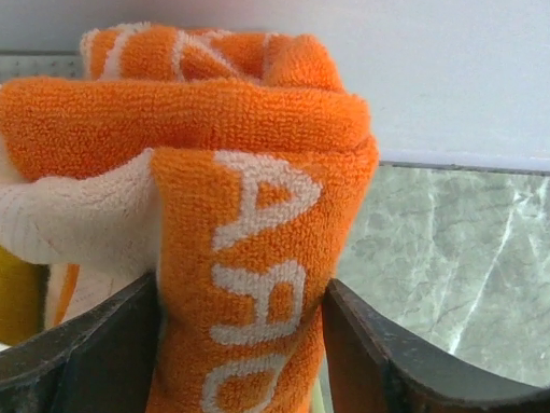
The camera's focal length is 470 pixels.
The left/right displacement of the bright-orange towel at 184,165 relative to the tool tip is 0.012m left.
